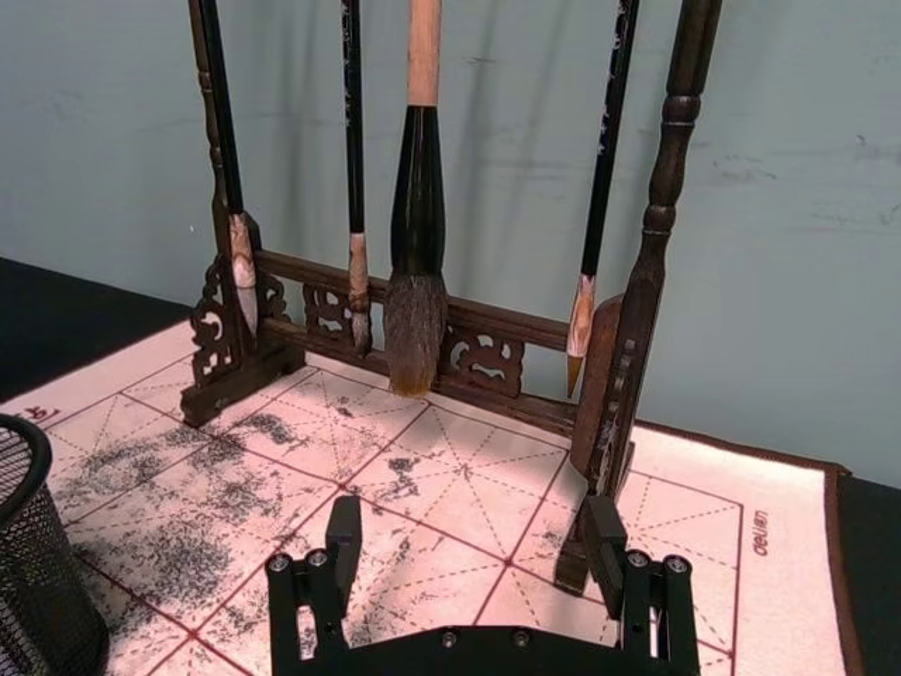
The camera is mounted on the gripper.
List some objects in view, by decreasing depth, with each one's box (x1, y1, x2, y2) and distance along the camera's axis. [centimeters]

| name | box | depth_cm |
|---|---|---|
| calligraphy brush | [199, 0, 258, 337] | 33.3 |
| calligraphy brush | [342, 0, 372, 356] | 30.2 |
| wooden brush stand | [182, 0, 721, 594] | 28.9 |
| white calligraphy practice mat | [1, 324, 846, 676] | 28.3 |
| calligraphy brush | [384, 0, 448, 396] | 26.4 |
| calligraphy brush | [566, 0, 639, 397] | 24.4 |

